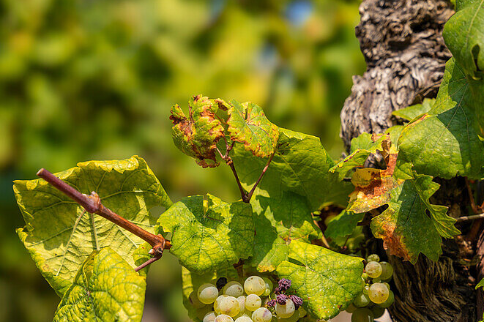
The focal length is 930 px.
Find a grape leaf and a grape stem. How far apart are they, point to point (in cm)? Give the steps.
Grape leaf: at (80, 228), depth ≈ 68.0 cm
Grape stem: at (110, 216), depth ≈ 63.4 cm
Offset in the image plane ≈ 3.1 cm
Depth offset = 68.0 - 63.4 = 4.6 cm
Total distance = √(offset in the image plane² + depth offset²) = √(3.1² + 4.6²) = 5.5 cm
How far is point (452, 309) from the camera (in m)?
0.704
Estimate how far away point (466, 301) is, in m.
0.704
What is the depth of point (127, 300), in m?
0.592
